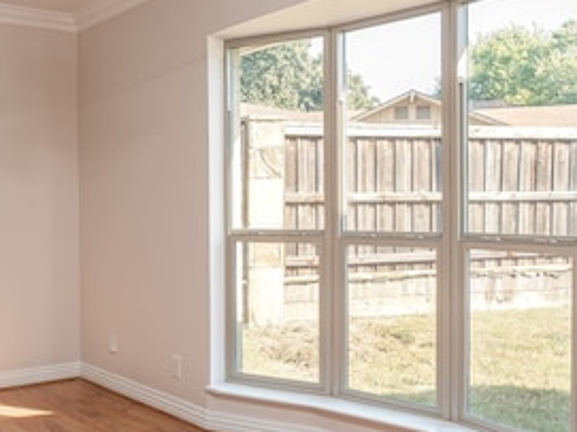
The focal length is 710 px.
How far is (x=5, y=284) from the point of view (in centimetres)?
475

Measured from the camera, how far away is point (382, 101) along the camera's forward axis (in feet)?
12.1

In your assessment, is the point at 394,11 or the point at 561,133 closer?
the point at 561,133

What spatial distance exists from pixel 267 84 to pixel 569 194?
1.73m

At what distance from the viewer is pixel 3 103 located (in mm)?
4744

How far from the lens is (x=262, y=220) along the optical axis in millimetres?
4074

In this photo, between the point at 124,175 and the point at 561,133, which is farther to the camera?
the point at 124,175

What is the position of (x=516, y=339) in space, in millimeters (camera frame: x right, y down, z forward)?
(957, 534, 3230)

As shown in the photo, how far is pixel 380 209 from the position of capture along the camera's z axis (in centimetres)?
371

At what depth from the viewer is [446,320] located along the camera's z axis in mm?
3481

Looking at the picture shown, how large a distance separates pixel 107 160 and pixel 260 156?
1.31 meters

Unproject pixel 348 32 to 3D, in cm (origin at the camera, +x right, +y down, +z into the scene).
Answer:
(29, -96, 384)

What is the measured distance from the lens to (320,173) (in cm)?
391

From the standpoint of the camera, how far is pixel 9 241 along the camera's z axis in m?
4.77

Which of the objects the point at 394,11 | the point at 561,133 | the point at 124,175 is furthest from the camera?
the point at 124,175

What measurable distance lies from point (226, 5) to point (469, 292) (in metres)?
1.94

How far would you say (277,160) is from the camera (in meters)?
4.03

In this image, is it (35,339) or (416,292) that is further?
(35,339)

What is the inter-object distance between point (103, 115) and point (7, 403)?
205 centimetres

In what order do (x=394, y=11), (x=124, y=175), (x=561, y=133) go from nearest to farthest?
1. (x=561, y=133)
2. (x=394, y=11)
3. (x=124, y=175)

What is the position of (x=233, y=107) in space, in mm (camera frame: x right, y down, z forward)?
(-334, -628, 4103)

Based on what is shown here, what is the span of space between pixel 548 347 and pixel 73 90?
3.62 m

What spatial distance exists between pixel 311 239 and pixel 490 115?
112 centimetres
